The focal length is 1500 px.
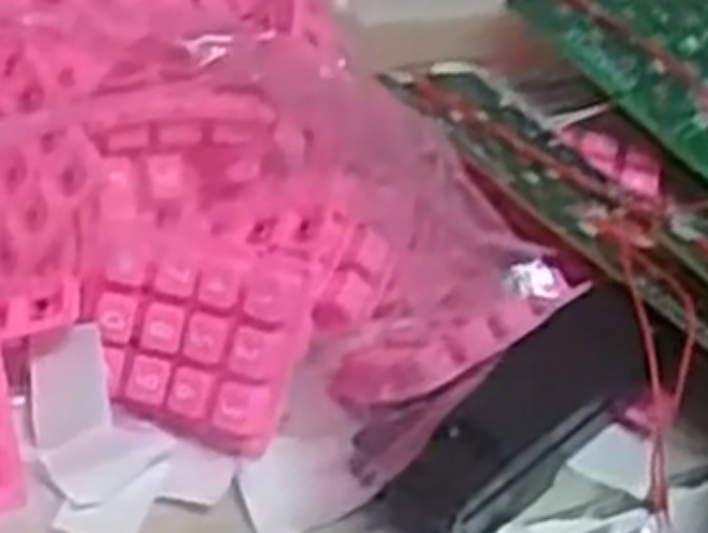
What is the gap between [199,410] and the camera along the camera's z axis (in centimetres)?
38.3

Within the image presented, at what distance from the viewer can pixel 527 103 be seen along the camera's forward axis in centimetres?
48.8

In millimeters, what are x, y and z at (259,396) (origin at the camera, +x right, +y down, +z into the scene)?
(-24, 33, 381)

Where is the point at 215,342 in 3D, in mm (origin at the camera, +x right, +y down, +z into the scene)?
(-36, 20, 384)

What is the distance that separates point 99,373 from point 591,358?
0.425ft

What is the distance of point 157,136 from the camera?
0.393m

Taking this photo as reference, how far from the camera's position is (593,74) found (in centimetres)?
49.7

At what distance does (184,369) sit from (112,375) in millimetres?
21

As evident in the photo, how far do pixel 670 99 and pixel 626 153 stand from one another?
0.073 ft

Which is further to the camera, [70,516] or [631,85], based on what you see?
[631,85]

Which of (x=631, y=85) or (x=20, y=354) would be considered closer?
(x=20, y=354)

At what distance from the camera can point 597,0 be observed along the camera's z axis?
1.673 feet

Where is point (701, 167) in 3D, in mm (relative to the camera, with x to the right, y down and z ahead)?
(107, -31, 471)

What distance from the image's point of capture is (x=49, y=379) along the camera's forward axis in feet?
1.273

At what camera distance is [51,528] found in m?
0.368

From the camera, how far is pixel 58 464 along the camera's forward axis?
1.239ft

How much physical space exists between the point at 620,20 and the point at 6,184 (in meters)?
0.227

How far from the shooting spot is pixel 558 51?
1.641ft

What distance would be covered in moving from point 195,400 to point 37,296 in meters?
0.049

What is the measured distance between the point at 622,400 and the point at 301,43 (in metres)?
0.132

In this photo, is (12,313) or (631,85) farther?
(631,85)
